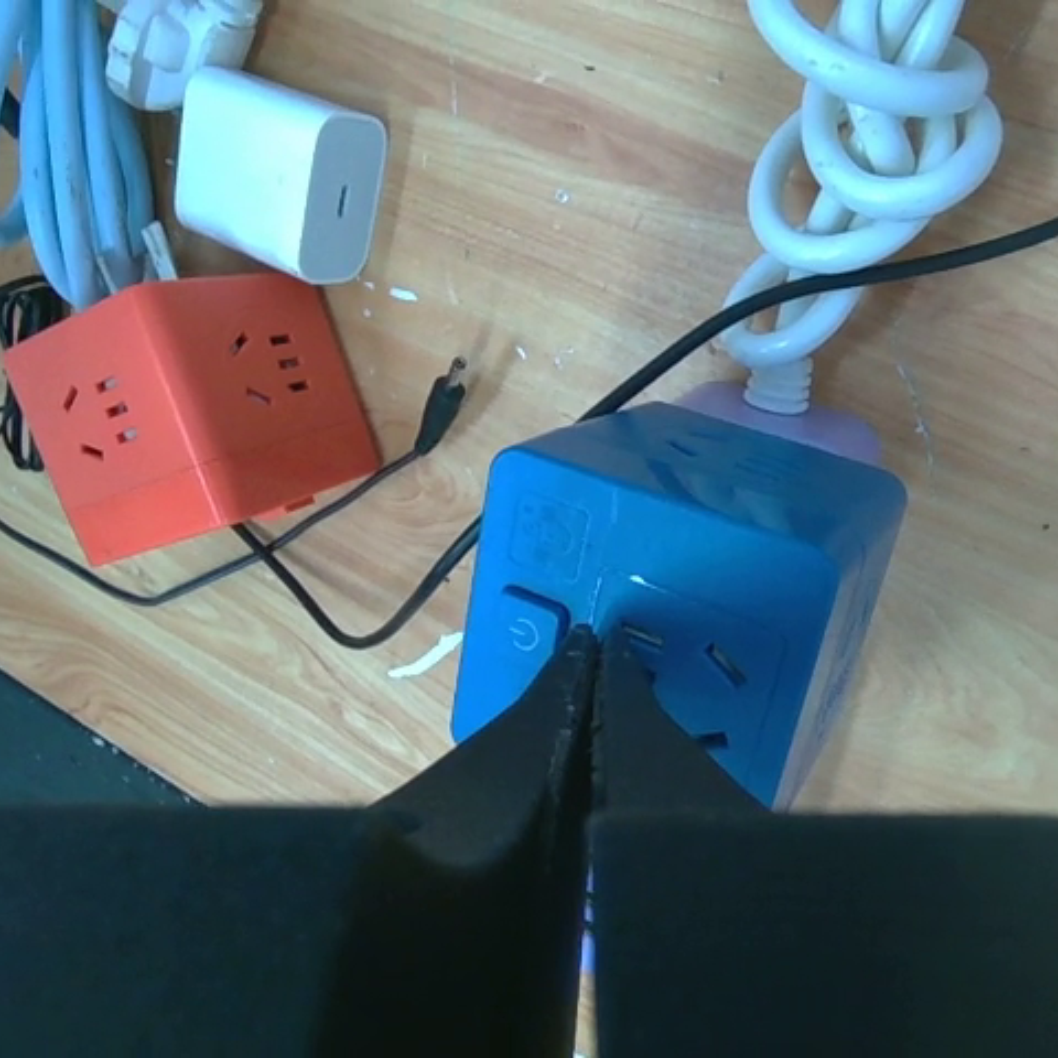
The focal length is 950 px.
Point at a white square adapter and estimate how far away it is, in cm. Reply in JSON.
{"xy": [281, 159], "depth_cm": 22.6}
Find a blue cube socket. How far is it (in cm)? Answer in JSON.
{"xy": [684, 530], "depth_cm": 14.3}
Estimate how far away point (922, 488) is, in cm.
21.6
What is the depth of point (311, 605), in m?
0.295
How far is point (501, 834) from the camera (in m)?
0.071
